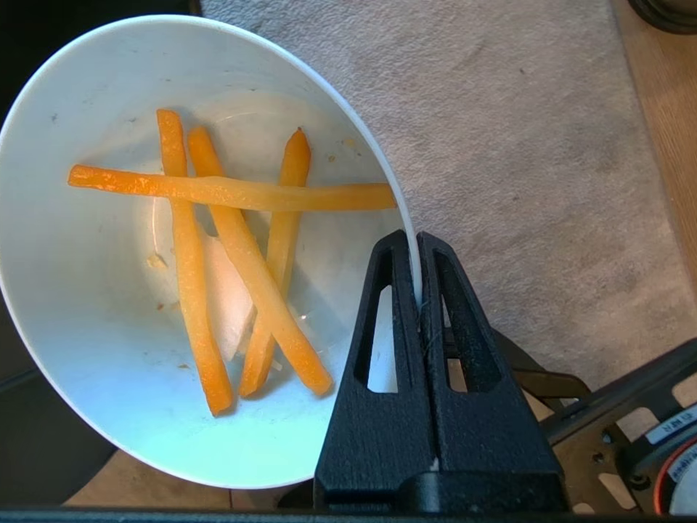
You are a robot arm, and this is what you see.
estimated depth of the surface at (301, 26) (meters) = 0.696
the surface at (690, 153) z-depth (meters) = 0.692
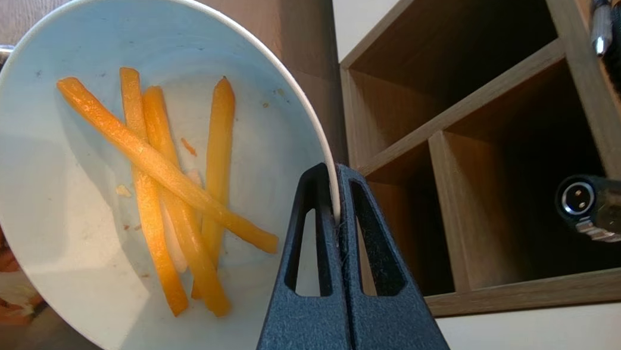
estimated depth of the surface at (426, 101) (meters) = 0.665
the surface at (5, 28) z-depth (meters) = 0.506
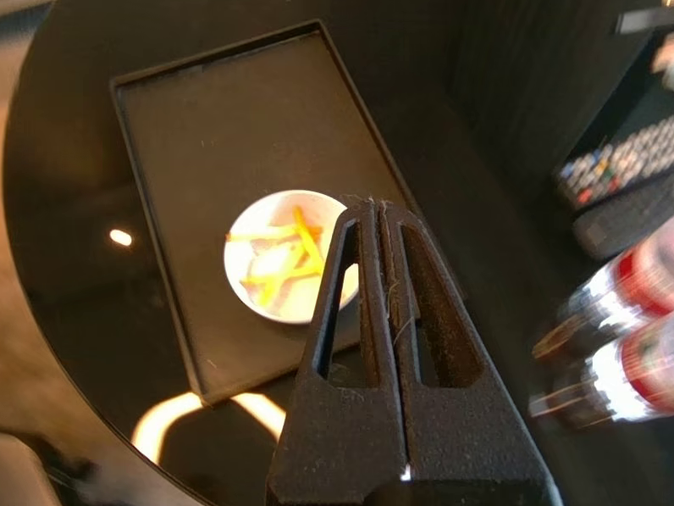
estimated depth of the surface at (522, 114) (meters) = 0.584
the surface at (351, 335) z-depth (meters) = 0.472
